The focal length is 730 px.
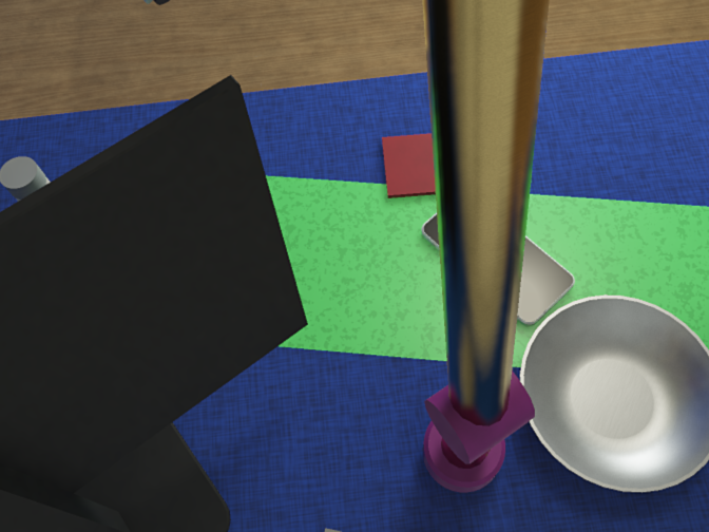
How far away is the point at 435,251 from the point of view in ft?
2.60

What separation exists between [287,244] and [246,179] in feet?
1.27

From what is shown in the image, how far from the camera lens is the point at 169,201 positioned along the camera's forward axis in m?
0.39

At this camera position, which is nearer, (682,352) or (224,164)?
(224,164)

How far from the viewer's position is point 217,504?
678 millimetres

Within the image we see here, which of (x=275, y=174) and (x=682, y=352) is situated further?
(x=275, y=174)

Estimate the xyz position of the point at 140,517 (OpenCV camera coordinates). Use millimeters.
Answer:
(-196, 231, 676)

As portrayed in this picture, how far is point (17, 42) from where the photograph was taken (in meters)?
1.89

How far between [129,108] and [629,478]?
0.69m

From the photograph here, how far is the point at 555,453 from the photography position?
0.65 meters

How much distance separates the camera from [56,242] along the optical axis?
14.06 inches

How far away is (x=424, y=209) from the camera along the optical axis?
816 mm

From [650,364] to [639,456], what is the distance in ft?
0.31

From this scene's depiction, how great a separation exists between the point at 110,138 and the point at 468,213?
667 mm

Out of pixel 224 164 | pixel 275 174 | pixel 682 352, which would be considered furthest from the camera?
pixel 275 174

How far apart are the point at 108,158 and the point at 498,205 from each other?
0.588ft

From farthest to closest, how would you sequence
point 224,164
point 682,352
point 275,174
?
point 275,174 > point 682,352 > point 224,164

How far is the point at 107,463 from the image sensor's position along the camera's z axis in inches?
23.16

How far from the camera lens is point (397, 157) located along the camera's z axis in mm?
840

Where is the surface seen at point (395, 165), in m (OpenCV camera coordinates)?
(0.047, -0.115, 0.836)

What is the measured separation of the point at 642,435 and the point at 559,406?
80 millimetres

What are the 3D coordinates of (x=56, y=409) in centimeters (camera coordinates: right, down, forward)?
(-19.2, 9.2, 47.4)
